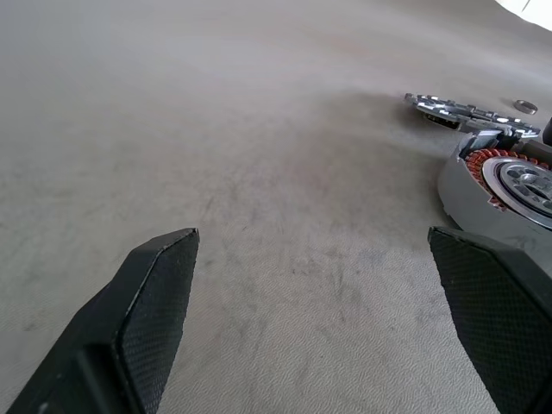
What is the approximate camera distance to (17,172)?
0.492 feet

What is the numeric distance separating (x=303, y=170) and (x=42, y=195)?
0.12 m

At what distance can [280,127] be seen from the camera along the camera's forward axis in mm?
216

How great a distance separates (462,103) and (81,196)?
311 millimetres

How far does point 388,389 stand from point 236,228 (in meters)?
0.08

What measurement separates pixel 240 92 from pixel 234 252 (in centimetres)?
14.2

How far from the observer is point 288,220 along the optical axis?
158 millimetres

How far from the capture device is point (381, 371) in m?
0.11

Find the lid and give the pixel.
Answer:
(466, 112)

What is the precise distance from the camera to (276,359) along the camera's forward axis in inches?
4.37

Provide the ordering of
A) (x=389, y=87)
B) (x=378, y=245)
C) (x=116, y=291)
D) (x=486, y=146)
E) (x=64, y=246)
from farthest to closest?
(x=389, y=87) → (x=486, y=146) → (x=378, y=245) → (x=64, y=246) → (x=116, y=291)

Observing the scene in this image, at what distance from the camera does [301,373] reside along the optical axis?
0.11 metres

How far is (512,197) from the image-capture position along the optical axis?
0.537 ft

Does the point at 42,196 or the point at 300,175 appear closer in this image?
the point at 42,196

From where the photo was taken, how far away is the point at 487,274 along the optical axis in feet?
0.24

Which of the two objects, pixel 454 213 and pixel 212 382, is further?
pixel 454 213

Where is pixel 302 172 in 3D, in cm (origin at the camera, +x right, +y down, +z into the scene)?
(1.6, -2.1, 18.6)

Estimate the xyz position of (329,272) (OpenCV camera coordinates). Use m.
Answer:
(0.023, 0.026, 0.141)
